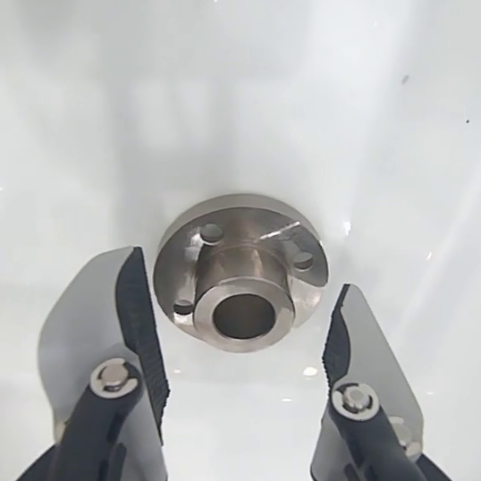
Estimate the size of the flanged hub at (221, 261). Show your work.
Real size: about 5.3 cm
Opposite edges: (166, 233), (314, 308)
Size in pixels = sqrt((314 - 166)^2 + (308 - 233)^2) = 166 px
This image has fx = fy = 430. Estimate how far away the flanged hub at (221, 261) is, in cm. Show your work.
Depth = focal length * real size / size in pixels = 430 * 5.3 / 166 = 13.7 cm
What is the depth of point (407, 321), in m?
0.16
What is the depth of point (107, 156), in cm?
11.6
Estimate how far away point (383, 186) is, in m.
0.13
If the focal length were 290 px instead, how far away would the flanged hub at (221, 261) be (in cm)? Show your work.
Depth = focal length * real size / size in pixels = 290 * 5.3 / 166 = 9.3 cm
